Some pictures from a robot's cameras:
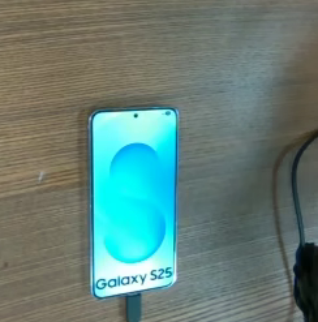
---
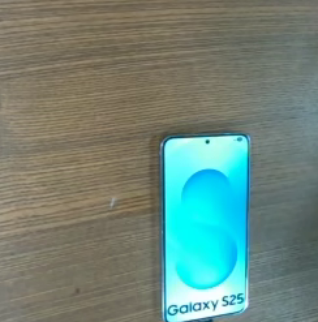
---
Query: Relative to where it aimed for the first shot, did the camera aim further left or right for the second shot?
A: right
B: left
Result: B
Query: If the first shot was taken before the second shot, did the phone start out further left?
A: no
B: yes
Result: B
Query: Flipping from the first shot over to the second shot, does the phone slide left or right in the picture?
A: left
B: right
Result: B
